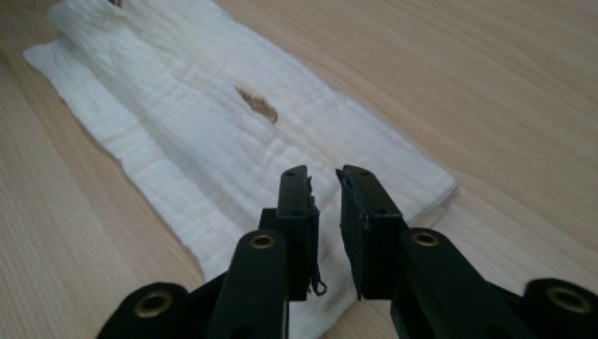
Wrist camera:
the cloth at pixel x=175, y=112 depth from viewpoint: 19 centimeters
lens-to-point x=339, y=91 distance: 20 centimeters
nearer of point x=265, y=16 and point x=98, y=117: point x=98, y=117
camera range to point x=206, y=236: 16 centimeters
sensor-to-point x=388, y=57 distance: 21 centimeters
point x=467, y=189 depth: 16 centimeters
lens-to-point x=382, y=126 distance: 18 centimeters
